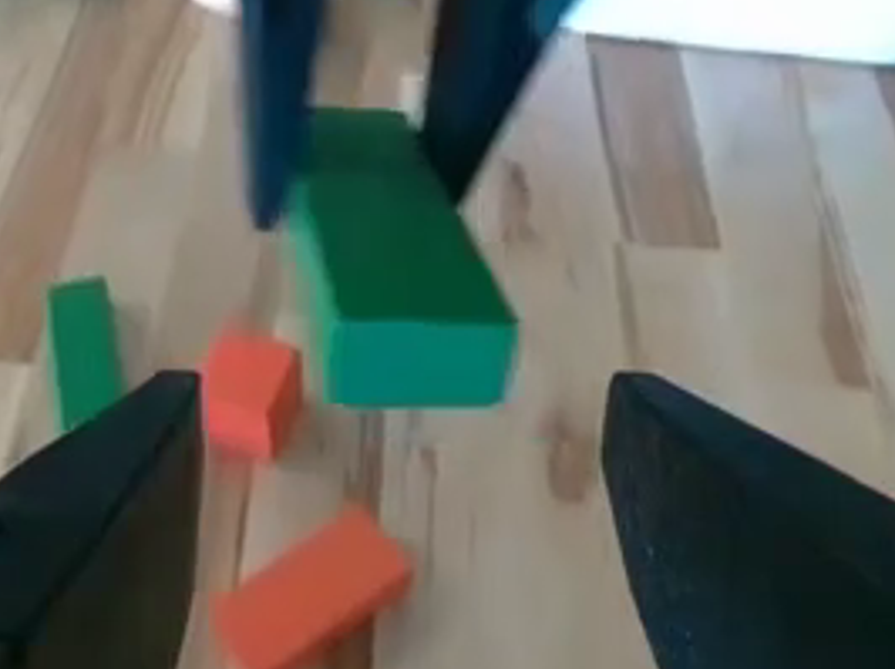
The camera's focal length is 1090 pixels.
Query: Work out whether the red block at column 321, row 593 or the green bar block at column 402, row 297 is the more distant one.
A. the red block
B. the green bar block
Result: A
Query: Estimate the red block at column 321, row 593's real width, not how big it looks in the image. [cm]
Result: 2.9 centimeters.
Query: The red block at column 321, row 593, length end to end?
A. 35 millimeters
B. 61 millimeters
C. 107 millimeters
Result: B
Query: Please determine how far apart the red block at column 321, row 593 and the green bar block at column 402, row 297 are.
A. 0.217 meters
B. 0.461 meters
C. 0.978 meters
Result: A
